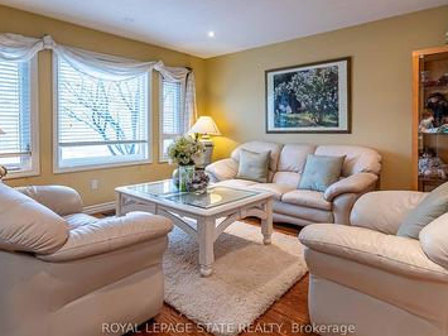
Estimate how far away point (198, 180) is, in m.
2.793
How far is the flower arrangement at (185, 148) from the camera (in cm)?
274.6
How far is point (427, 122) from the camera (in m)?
2.914
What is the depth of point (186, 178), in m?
2.783
